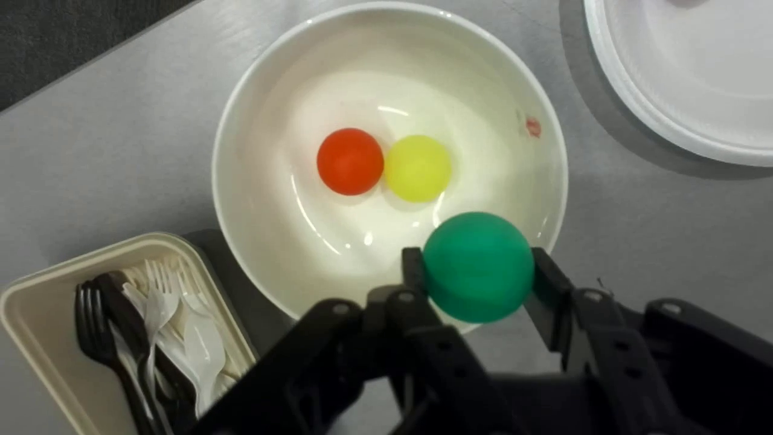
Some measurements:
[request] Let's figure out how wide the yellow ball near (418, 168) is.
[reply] I'd put it at 3.9 cm.
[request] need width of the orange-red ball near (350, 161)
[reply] 3.9 cm, roughly.
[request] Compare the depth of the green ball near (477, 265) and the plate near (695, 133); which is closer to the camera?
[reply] That's the green ball.
